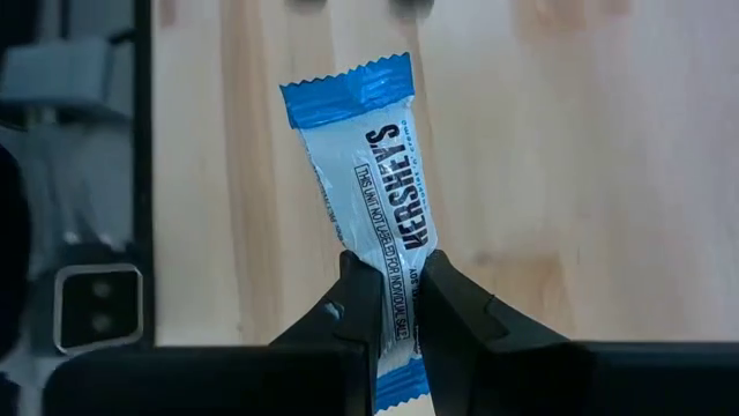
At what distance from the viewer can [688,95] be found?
0.14m

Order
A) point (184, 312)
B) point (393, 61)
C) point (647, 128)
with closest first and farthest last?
point (393, 61)
point (647, 128)
point (184, 312)

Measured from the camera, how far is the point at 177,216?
0.760 ft

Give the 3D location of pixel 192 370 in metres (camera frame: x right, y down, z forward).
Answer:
(-0.017, 0.015, 0.035)

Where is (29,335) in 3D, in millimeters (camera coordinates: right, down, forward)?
(-168, 65, 185)

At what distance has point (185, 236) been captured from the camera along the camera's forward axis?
0.23 m

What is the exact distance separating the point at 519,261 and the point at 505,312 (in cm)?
9.2

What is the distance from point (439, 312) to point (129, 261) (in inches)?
8.35

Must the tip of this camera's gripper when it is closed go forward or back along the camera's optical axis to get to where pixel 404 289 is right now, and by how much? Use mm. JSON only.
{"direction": "back", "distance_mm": 19}

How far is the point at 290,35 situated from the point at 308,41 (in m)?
0.01

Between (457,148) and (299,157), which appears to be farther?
(299,157)

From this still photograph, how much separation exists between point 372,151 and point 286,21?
0.550 feet

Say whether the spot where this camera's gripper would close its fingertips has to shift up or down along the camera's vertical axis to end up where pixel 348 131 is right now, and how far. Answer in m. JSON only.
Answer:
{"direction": "up", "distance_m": 0.036}

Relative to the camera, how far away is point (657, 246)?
13.6 cm

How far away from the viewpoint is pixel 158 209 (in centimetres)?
23.9

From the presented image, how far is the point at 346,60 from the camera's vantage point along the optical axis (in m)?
0.20

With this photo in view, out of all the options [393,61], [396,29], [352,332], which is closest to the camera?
[352,332]

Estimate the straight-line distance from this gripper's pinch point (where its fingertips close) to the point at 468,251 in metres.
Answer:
0.06

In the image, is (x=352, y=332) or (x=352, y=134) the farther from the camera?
(x=352, y=134)

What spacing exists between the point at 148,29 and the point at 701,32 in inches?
12.40

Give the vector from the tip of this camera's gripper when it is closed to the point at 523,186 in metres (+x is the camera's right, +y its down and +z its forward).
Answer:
(0.054, -0.026, 0.047)

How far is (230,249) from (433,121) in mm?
131

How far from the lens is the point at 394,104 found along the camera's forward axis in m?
0.09

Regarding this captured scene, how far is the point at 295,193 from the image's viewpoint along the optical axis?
7.88 inches

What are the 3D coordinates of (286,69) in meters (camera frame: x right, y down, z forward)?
(-0.046, -0.077, 0.213)

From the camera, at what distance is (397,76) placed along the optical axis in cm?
8.7

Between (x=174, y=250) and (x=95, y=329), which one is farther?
(x=174, y=250)
